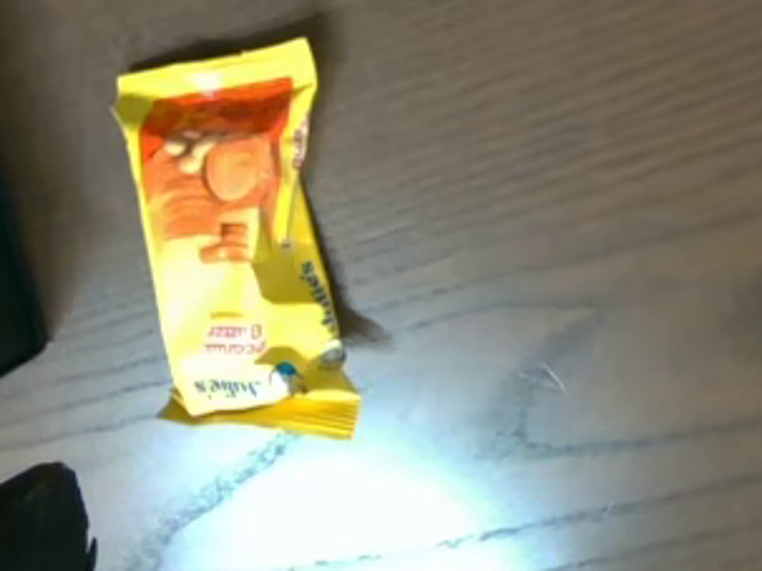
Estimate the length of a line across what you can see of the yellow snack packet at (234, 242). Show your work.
Physical span ≈ 11.1 cm
Endpoints: (211, 62), (258, 423)
Apparent span = √((258 − 211)² + (423 − 62)²) = 364 px
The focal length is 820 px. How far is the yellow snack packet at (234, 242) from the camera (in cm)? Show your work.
Depth = focal length × physical span / apparent span = 820 × 11.1 / 364 = 25.0 cm
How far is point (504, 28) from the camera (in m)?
0.258
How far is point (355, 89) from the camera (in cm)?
26.1
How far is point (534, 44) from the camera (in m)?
0.258
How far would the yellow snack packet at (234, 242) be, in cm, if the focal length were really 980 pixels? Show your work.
Depth = focal length × physical span / apparent span = 980 × 11.1 / 364 = 29.9 cm
